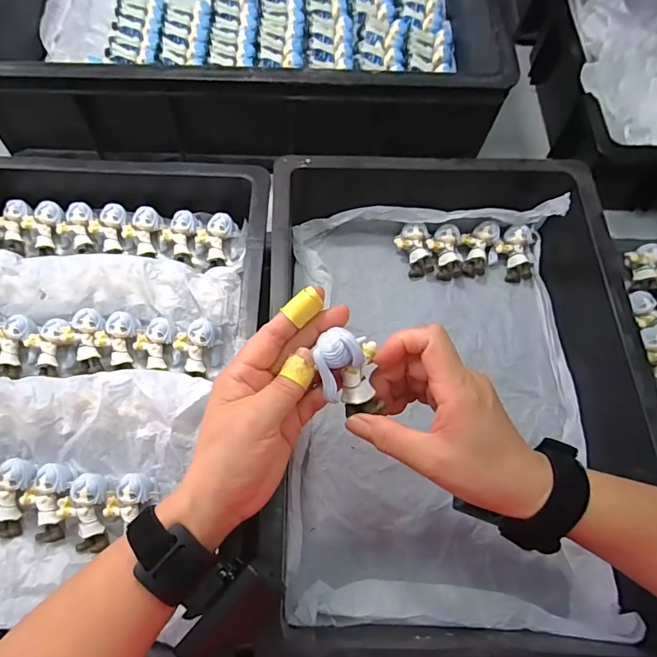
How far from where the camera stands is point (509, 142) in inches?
25.58

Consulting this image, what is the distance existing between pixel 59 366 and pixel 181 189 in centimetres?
23.3

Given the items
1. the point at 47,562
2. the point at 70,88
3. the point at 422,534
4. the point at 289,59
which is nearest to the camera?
the point at 47,562

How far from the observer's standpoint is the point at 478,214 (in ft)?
1.66

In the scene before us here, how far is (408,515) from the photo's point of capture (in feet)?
1.27

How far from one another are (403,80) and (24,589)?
57.9 cm

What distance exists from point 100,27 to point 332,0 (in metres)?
0.32

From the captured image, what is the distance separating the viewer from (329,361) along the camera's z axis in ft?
0.88

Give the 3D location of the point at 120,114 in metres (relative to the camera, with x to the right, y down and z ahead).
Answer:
(-0.233, -0.233, 0.497)

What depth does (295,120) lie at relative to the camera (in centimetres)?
52.5

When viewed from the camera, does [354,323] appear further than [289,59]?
No

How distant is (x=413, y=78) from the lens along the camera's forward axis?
49.0 cm

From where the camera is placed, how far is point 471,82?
0.49m

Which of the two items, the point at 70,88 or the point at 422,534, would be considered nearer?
the point at 422,534

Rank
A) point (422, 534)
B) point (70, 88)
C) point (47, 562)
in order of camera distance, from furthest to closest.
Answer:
point (70, 88) > point (422, 534) > point (47, 562)

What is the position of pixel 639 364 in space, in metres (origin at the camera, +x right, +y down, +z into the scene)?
(0.247, 0.033, 0.383)

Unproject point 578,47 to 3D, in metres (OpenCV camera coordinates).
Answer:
(0.281, -0.315, 0.593)

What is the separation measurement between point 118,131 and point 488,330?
1.546ft

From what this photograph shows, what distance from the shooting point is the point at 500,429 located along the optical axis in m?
0.26

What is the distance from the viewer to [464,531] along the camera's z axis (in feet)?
1.26

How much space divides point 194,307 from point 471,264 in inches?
12.08

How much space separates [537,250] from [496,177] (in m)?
0.09
